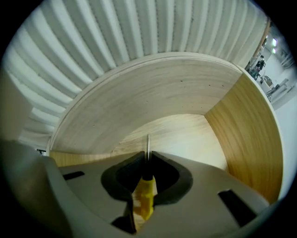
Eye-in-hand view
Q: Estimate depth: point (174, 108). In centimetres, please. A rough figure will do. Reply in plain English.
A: Somewhere near 10 cm.
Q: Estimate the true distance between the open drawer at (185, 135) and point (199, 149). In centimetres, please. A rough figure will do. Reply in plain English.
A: 3 cm
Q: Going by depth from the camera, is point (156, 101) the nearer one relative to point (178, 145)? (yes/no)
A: Yes
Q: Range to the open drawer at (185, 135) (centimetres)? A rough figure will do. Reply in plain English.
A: Maybe 11 cm.
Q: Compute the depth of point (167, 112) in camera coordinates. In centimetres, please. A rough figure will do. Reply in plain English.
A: The depth is 11 cm.
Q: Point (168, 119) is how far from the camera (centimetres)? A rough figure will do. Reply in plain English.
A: Estimated at 13 cm.
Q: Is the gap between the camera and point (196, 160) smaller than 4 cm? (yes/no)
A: No
